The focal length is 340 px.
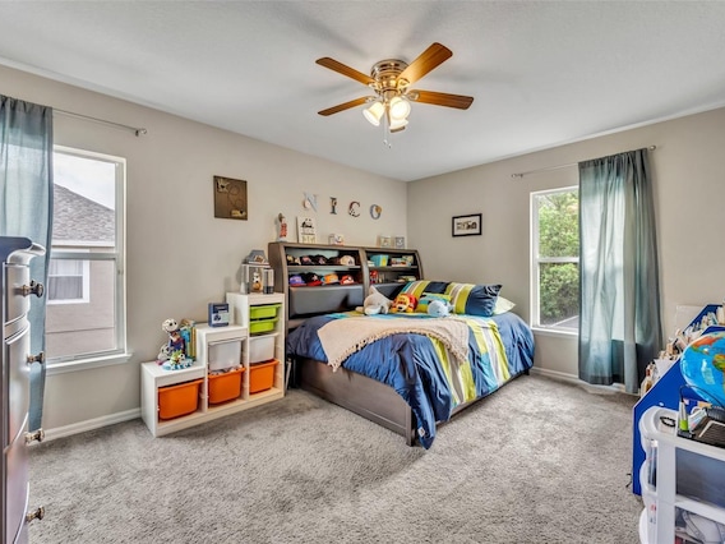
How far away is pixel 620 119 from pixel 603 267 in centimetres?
129

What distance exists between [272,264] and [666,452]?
3132mm

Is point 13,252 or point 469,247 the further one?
point 469,247

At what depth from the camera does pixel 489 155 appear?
380cm

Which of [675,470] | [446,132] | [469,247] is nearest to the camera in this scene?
[675,470]

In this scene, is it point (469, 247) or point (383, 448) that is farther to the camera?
point (469, 247)

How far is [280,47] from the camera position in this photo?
1.99m

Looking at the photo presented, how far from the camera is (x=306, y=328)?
10.5ft

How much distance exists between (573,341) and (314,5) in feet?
11.8

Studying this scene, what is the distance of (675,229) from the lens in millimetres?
2831

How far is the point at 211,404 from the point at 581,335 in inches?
133

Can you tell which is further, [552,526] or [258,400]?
[258,400]

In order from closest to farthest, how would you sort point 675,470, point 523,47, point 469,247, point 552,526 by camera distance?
point 675,470 → point 552,526 → point 523,47 → point 469,247

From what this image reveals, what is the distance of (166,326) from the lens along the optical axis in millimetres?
2709

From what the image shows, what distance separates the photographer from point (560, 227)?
3590mm

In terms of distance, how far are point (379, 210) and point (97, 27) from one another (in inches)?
128

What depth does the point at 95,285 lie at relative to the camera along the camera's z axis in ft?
8.59

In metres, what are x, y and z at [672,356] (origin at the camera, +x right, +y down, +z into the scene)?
(1.88, 0.52, 2.03)

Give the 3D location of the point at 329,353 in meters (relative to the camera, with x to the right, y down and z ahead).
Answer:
(-0.27, 0.67, 2.83)

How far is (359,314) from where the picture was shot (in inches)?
138

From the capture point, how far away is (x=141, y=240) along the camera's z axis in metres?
2.74

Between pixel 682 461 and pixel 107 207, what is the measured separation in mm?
3533

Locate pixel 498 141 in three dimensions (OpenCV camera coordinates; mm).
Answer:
(1356, -1303, 3365)
